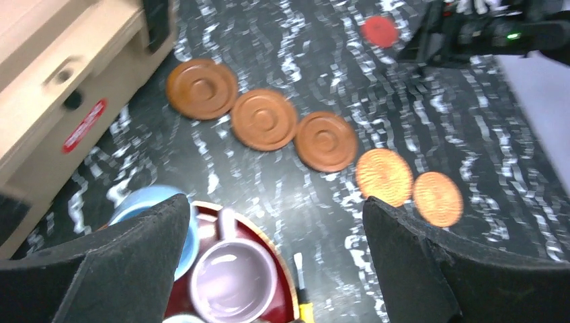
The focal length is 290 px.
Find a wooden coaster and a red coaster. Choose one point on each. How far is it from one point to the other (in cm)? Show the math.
Wooden coaster: pixel (384, 177), depth ~ 50.3 cm
Red coaster: pixel (378, 28), depth ~ 62.5 cm
Gap across the image ~ 31.9 cm
Depth gap = 62.5 - 50.3 = 12.2 cm
Total distance = sqrt(gap across the image**2 + depth gap**2) = sqrt(31.9**2 + 12.2**2) = 34.2 cm
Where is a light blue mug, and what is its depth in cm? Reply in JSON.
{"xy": [147, 196], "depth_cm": 31.9}
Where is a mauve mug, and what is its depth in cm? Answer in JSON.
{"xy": [232, 284], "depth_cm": 37.6}
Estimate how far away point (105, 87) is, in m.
0.342
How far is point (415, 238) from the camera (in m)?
0.092
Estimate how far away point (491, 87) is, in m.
0.657
